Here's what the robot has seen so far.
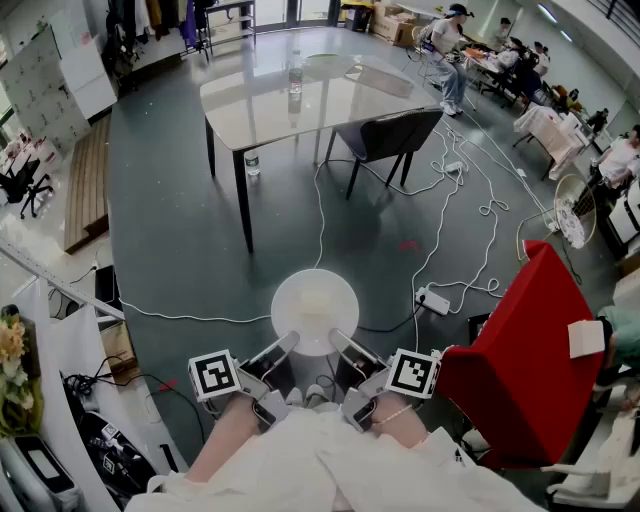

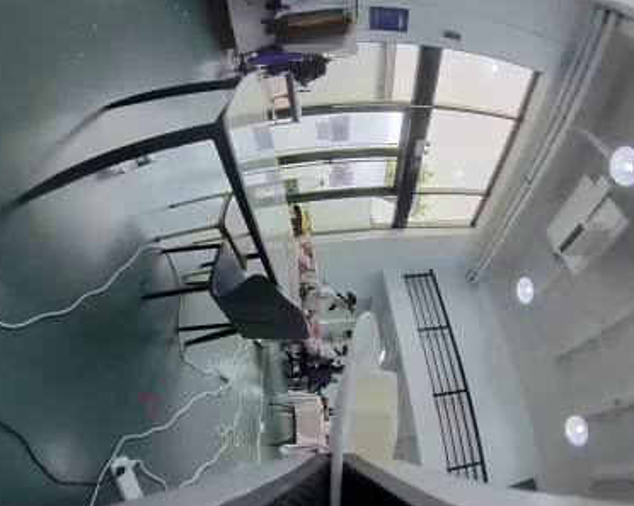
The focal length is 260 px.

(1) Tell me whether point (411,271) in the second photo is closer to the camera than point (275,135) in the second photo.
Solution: no
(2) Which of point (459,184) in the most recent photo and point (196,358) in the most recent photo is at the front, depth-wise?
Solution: point (196,358) in the most recent photo
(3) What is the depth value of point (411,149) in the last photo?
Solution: roughly 4.48 meters
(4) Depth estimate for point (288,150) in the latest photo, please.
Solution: roughly 4.53 meters
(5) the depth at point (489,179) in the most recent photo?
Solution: roughly 4.94 meters
